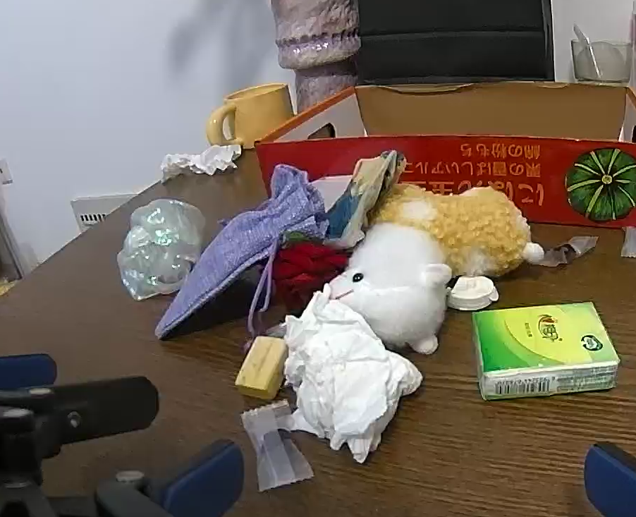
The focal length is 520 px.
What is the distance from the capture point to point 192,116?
3.451 ft

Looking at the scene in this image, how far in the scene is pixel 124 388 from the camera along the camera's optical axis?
16.9 centimetres

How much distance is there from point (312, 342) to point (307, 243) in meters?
0.071

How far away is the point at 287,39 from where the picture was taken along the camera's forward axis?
2.403 ft

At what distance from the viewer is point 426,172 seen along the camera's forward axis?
0.398 meters

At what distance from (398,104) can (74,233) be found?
1201 millimetres

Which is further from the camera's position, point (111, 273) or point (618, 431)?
point (111, 273)

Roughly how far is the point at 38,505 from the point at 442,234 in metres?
0.263

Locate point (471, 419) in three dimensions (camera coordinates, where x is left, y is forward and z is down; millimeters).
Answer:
(-70, 226, 74)

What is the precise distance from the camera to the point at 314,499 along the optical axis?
0.206 metres

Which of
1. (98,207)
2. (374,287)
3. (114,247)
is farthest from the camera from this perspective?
(98,207)

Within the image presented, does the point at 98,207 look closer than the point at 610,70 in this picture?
No

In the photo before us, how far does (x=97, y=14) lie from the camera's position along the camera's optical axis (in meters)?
1.039

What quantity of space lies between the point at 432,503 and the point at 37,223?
1.691 metres

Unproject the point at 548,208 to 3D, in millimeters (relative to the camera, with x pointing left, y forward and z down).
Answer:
(-172, 369, -41)

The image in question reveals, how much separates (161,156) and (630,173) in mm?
1021

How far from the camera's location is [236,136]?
74.0cm

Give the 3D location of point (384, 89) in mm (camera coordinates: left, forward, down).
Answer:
(-74, 612, -206)

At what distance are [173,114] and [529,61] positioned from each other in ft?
2.448

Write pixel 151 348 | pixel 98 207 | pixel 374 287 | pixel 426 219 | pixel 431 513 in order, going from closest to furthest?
pixel 431 513, pixel 374 287, pixel 426 219, pixel 151 348, pixel 98 207

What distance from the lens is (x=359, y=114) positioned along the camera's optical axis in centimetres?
63.7

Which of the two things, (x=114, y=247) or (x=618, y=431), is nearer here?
(x=618, y=431)

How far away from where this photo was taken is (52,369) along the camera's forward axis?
0.249m
